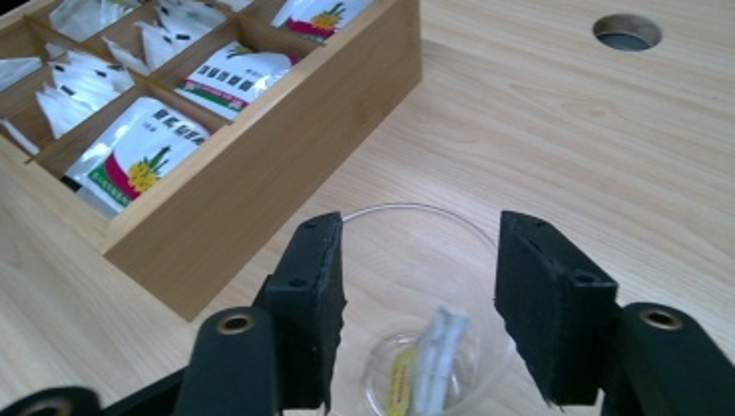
[request] How far off is the cup near [411, 265] from whoever took this picture? I need it in cm.
[reply] 23.5 cm
[request] Can you see whether the point at [409, 343] or the point at [309, 209] is farther from the camera?
[reply] the point at [309, 209]
[request] Depth check: is the point at [618, 411] in front of the point at [22, 259] from the camera's point of view?
[reply] yes
[request] How far is the point at [38, 263] from me, looking through this camera? I need it in cm.
[reply] 26.6 cm
